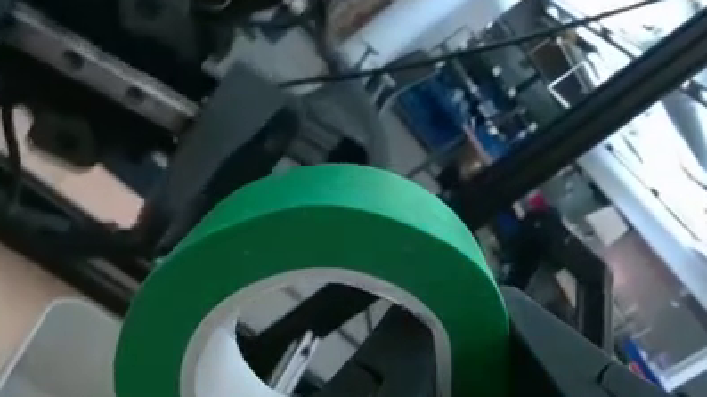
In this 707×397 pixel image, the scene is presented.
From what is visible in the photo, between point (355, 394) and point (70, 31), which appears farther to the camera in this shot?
point (70, 31)

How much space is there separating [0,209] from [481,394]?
48.9 cm

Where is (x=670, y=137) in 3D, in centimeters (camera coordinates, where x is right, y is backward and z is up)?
(268.2, -464.9, 51.4)

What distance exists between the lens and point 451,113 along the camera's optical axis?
15.597 feet

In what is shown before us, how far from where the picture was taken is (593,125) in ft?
1.616

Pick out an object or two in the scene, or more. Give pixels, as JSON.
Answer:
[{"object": "clear bin", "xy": [43, 380]}]

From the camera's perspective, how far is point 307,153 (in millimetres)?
221

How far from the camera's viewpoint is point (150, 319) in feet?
0.300

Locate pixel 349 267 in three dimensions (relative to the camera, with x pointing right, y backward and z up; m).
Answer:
(0.000, -0.086, -0.010)

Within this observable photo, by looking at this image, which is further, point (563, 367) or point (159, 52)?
point (159, 52)

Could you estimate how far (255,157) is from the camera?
7.61 inches

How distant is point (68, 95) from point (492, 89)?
185.30 inches

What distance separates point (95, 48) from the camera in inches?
7.53

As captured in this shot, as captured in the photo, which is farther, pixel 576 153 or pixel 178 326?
pixel 576 153

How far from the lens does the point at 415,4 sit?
4.752 metres

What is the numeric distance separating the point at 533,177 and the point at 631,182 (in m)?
4.901

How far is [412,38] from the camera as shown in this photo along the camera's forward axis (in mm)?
4821

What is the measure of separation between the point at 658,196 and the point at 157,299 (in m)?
5.276
